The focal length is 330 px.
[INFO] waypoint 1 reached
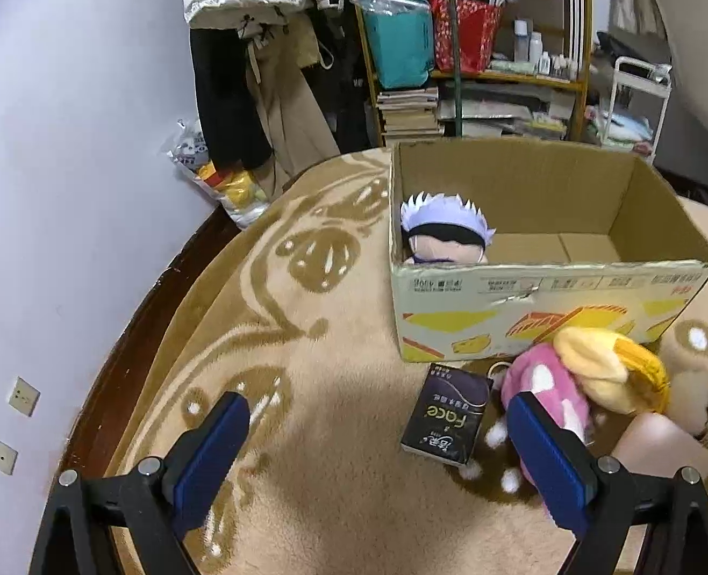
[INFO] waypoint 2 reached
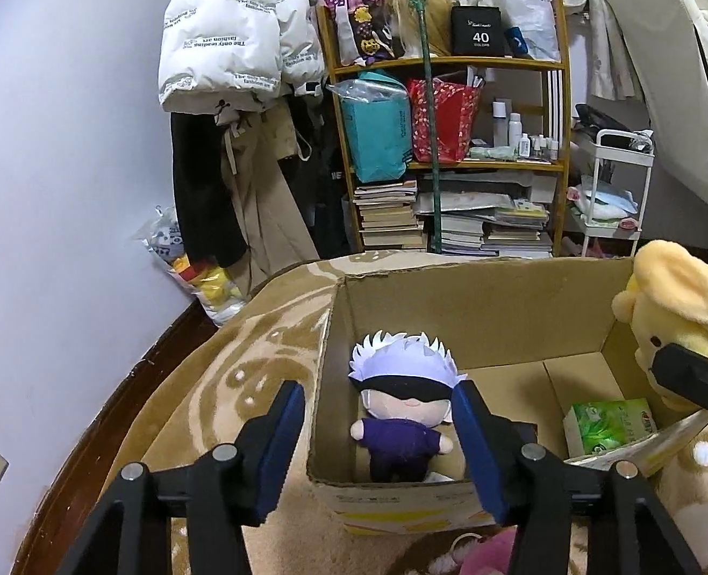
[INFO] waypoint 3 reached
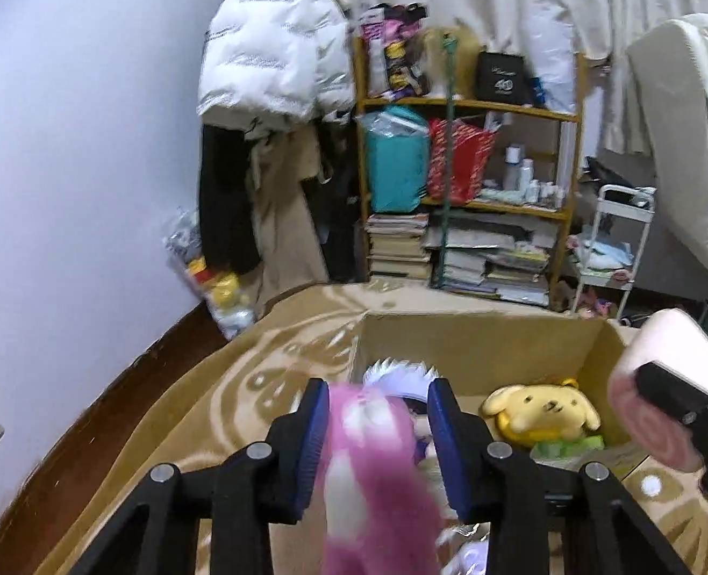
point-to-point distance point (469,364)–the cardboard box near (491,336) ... 1.5 inches.
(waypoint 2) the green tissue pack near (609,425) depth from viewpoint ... 6.5 inches.
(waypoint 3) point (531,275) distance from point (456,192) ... 16.1 inches.
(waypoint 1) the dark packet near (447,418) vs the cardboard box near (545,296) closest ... The cardboard box.
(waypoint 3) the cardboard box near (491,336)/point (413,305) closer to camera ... The cardboard box near (491,336).
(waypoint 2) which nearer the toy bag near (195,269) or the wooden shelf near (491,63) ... The wooden shelf.
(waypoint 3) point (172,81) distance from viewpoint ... 33.3 inches.
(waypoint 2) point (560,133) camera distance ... 30.9 inches.
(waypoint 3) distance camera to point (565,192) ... 35.4 inches.
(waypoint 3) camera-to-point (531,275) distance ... 41.4 inches.
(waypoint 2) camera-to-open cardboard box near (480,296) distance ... 8.9 inches.
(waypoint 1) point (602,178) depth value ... 9.4 inches.
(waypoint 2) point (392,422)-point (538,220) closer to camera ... Point (392,422).
